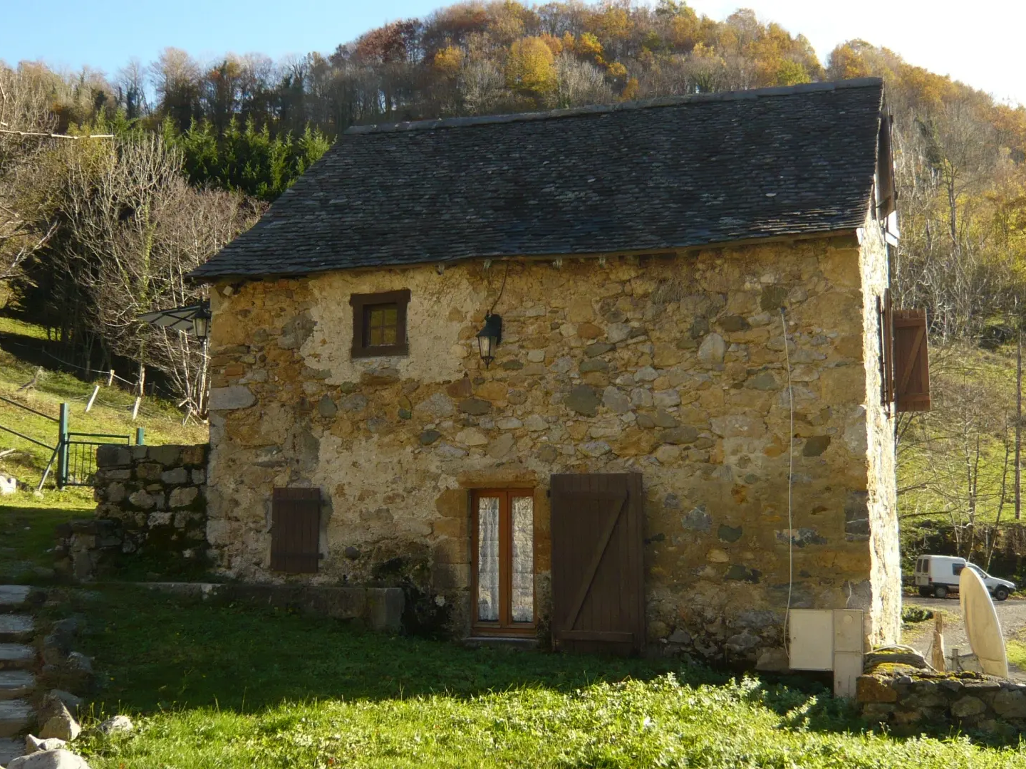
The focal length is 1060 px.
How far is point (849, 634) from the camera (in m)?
9.148
